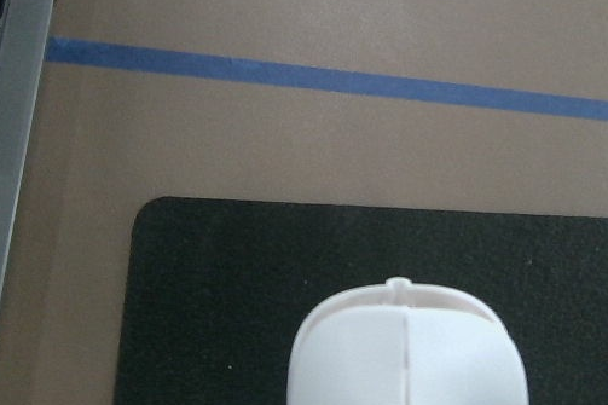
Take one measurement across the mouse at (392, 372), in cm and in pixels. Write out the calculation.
Physical size ≈ 5.9 cm
Endpoints: (289, 372), (523, 372)
Size in pixels = 523 - 289 = 234 px
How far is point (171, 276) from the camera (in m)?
0.194
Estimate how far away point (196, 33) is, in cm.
22.3
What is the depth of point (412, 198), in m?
0.226
